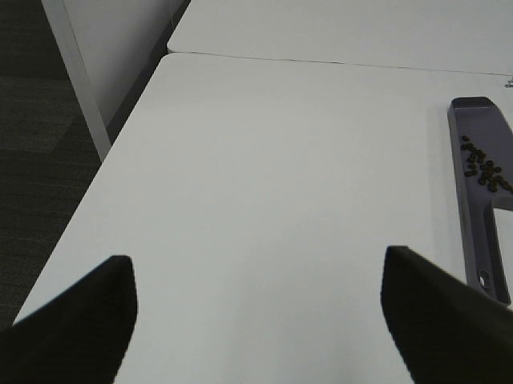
Distance from the fingertips to the dustpan at pixel (482, 217): 40.7 cm.
